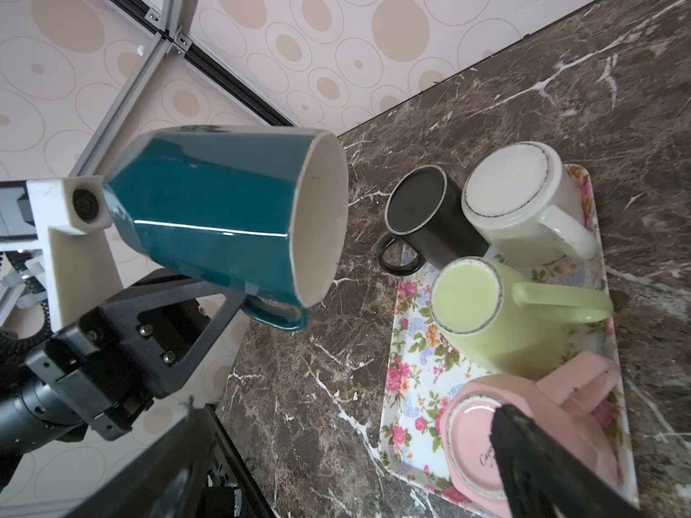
Tell which is farther away: the spot at pixel (448, 51) or the spot at pixel (100, 274).
The spot at pixel (448, 51)
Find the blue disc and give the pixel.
Not in the image
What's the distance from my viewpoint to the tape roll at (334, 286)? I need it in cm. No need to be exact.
Not in frame
How much farther from the camera is the tray at (410, 403) than the spot at pixel (549, 214)? I need it in cm. No need to be exact.
11 cm
Which of these is closer to the viewer: the spot at pixel (345, 355) or the spot at pixel (240, 52)?
The spot at pixel (345, 355)
